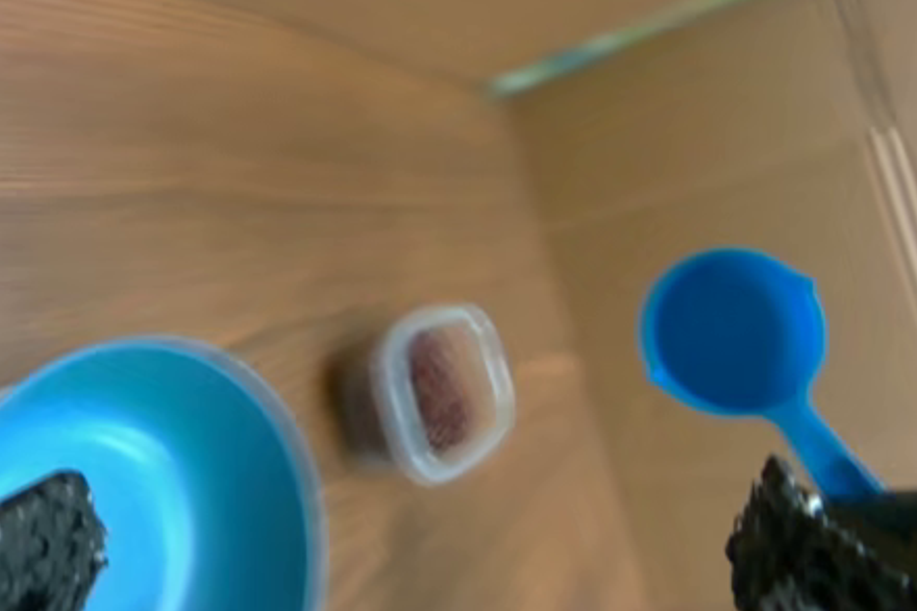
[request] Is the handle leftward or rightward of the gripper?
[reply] right
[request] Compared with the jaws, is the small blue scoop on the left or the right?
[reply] right
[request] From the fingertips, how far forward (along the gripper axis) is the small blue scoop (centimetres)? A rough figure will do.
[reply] 24 cm
